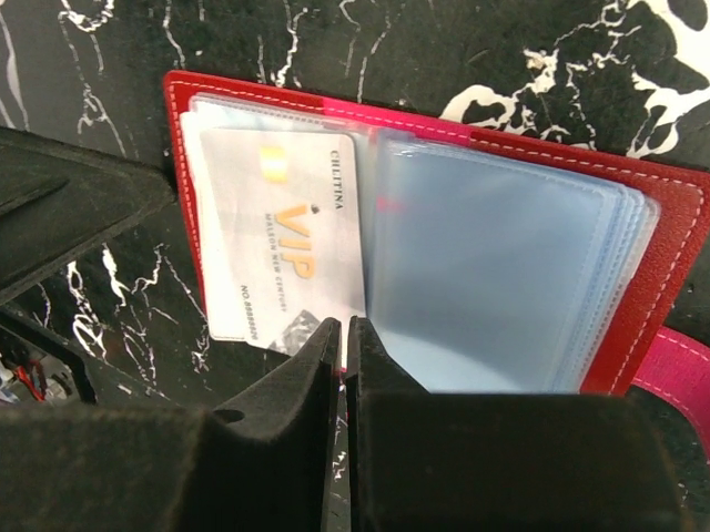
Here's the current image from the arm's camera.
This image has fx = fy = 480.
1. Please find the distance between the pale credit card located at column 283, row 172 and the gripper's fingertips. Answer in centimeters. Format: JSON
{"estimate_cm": 5.1}
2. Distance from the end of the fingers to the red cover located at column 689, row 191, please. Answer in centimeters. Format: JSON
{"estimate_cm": 9.7}
